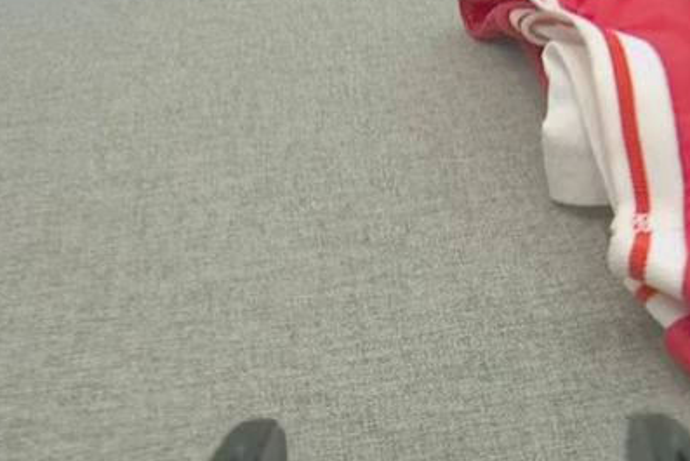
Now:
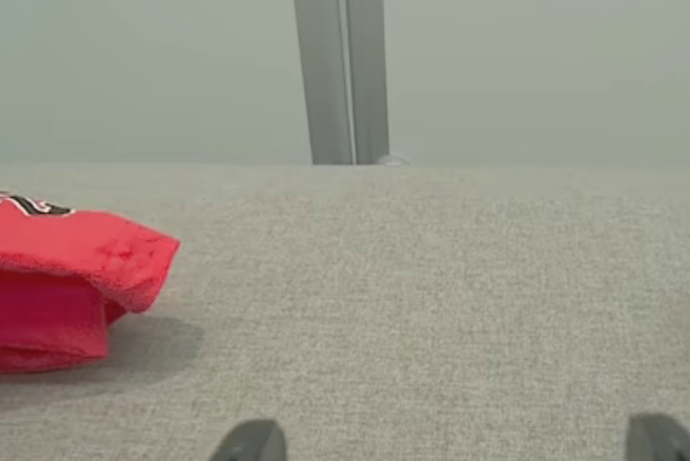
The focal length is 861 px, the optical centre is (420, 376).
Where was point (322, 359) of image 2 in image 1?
[5, 165]
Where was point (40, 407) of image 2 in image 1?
out of view
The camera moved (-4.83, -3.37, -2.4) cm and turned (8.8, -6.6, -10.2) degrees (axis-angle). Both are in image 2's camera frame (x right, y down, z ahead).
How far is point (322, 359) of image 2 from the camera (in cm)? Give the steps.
In image 1: (5, 165)
Lens distortion: small
Without the rotation = (5, 165) rotated by (-8.8, 6.6, 10.2) degrees = (160, 251)
Parallax in x = 160 - 322 = -162 px
Pixels from centre = 160 - 420 = -260 px
Depth = (focal length × move right - pixels from centre × move ahead) / parallax = (861 × (-4.83) - (-260) × (-2.4)) / (-162) = (-4158.63 - 624) / (-162) = -4782.63 / (-162) = 29.5 cm
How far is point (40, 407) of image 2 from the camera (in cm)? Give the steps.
In image 1: out of view, so can't triangulate
Depth by eye ≈ 27.2 cm
